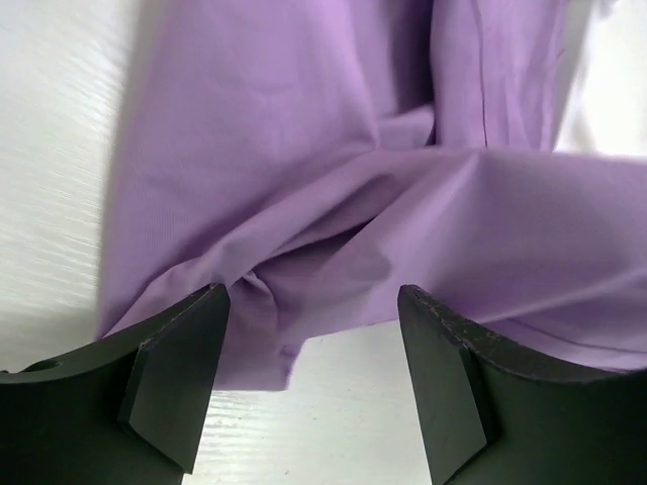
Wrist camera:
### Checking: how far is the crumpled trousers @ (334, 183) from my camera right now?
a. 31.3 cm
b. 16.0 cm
b

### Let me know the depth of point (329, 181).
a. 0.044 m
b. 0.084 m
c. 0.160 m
c

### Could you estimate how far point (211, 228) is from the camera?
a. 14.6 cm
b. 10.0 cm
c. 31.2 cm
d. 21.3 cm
a

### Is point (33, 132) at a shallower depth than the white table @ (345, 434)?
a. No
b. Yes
b

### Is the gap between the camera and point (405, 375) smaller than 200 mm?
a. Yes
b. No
b

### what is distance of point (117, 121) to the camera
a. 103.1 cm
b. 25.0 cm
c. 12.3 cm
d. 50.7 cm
c

